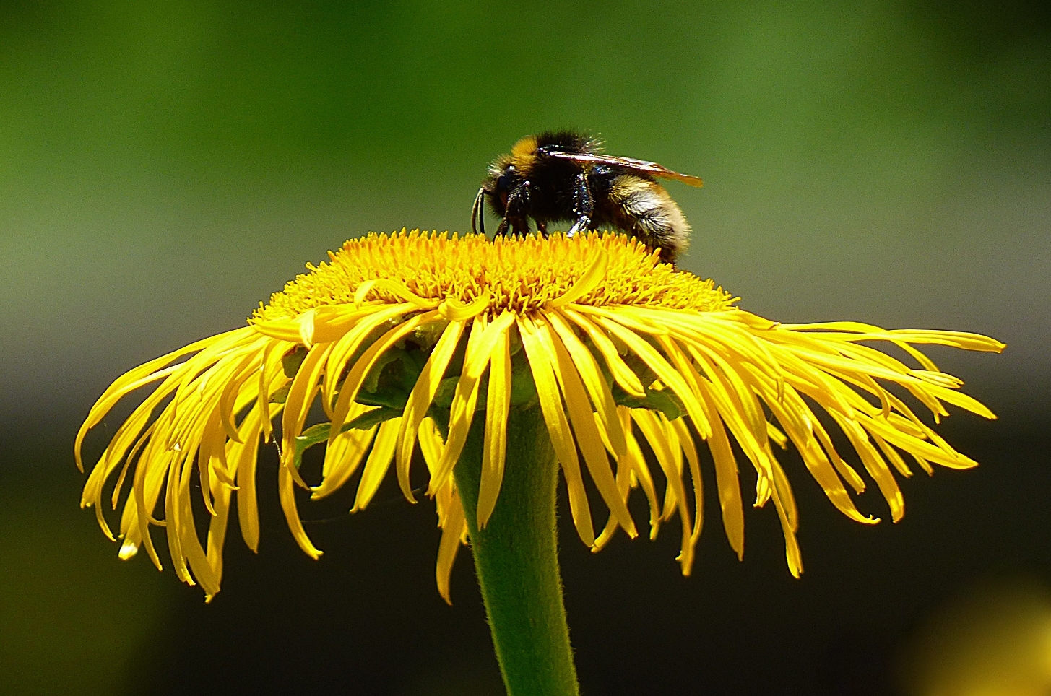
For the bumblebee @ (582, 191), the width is 0.3 inches.
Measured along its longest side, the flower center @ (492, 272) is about 1.3 inches.
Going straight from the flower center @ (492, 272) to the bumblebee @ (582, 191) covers 1.0 inches.
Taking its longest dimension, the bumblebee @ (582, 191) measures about 0.7 inches.
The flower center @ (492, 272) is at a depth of 3.8 inches.
